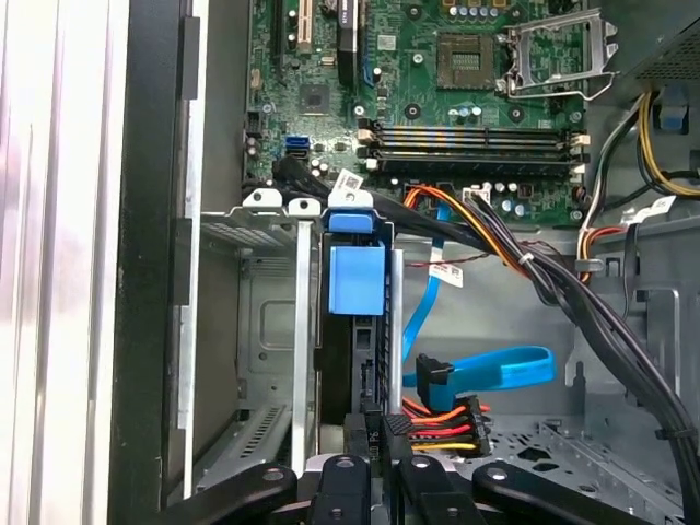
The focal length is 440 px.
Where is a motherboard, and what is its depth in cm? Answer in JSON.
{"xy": [385, 90], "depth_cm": 31.1}
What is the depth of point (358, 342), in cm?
17.2
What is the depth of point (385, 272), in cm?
17.5
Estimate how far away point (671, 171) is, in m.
0.320
